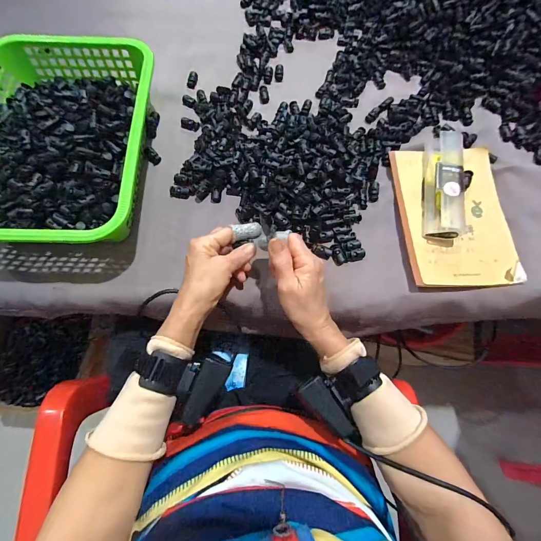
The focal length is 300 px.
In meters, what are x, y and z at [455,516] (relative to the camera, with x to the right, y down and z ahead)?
(0.160, 0.213, 0.263)

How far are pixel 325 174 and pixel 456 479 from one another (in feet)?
1.211

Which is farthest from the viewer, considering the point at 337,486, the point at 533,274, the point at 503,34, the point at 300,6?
the point at 300,6

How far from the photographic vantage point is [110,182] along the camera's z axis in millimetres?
370

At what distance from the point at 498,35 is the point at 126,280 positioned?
25.91 inches

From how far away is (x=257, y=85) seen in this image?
49.4 cm

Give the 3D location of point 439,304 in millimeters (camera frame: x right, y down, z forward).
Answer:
(226, 46, 404)

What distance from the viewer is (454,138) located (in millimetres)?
421

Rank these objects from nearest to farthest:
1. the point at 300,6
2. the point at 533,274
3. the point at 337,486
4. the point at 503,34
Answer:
the point at 337,486 → the point at 533,274 → the point at 503,34 → the point at 300,6

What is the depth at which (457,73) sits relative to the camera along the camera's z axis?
48.0 centimetres

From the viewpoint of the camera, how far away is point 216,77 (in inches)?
19.25

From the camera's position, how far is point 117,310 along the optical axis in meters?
0.381

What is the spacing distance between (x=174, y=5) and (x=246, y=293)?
0.550 metres

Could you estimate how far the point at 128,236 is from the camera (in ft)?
1.334

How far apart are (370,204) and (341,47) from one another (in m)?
0.304

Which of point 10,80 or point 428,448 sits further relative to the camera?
point 10,80

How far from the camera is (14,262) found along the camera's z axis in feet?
1.273

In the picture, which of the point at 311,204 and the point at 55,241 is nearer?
the point at 55,241

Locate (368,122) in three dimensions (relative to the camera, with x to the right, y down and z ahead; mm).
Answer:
(154, -233, 476)

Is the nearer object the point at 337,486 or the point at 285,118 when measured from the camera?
the point at 337,486

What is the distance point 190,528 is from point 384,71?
65.7cm

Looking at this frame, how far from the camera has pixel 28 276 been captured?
0.381 m

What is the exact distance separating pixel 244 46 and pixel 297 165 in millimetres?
263
